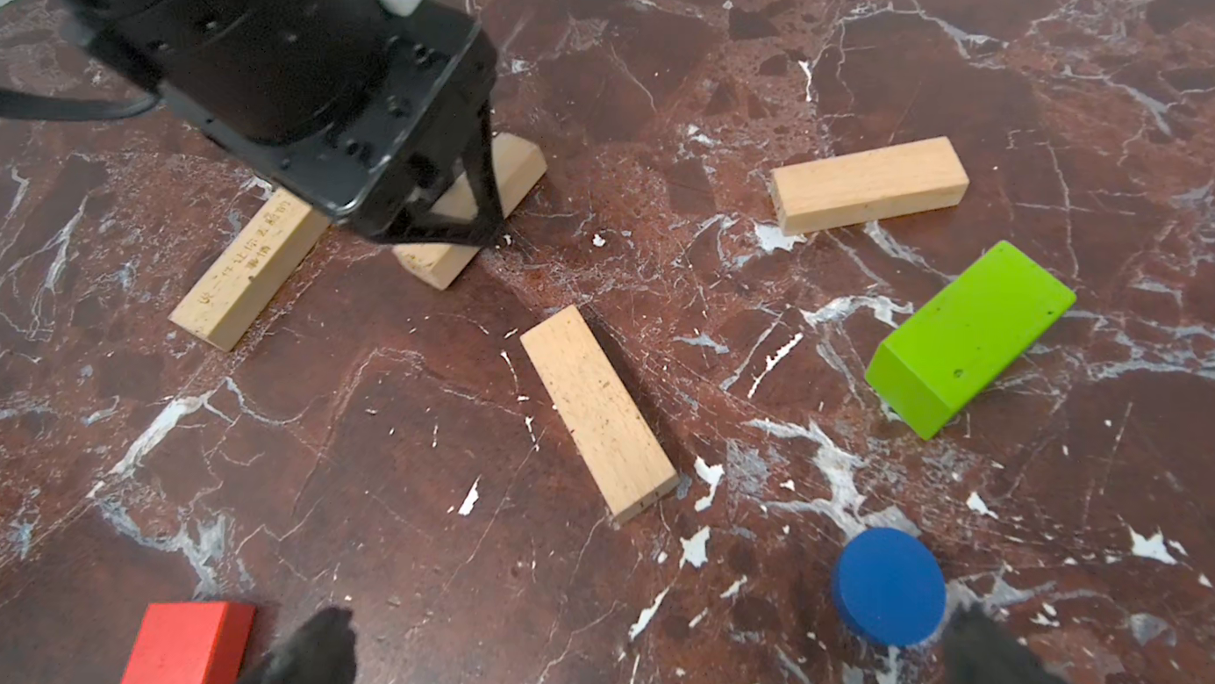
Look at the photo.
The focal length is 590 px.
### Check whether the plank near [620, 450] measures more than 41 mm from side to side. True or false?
False

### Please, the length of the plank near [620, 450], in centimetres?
8 cm or so.

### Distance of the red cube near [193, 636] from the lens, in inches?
Approximately 8 in.

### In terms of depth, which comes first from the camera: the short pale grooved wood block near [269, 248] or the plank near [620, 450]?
The plank is in front.

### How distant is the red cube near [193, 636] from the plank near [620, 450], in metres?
About 0.15 m apart.

